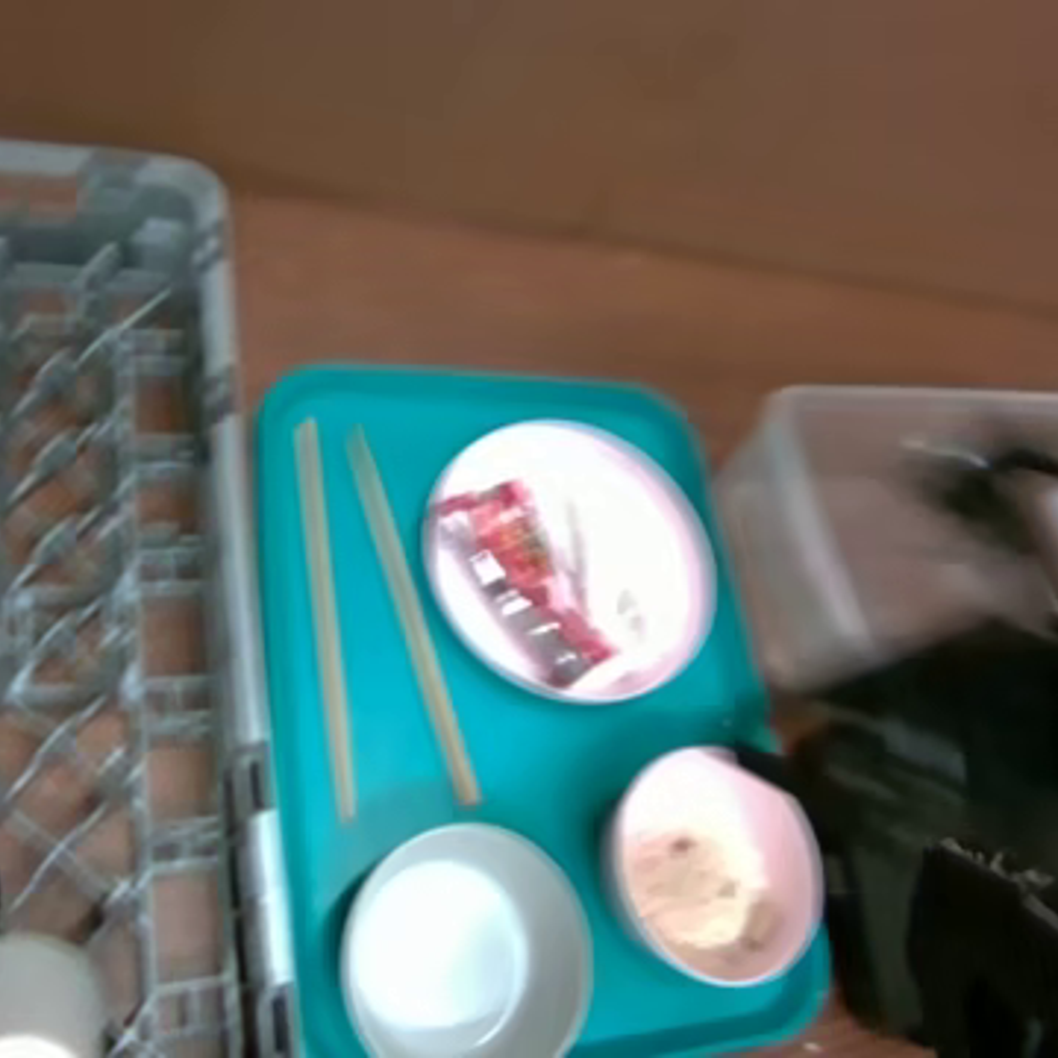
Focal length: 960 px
the white plate located at (612,504) - width: 18.5 centimeters
3D dist the white plate located at (612,504) to the white bowl located at (692,783): 18.3 centimeters
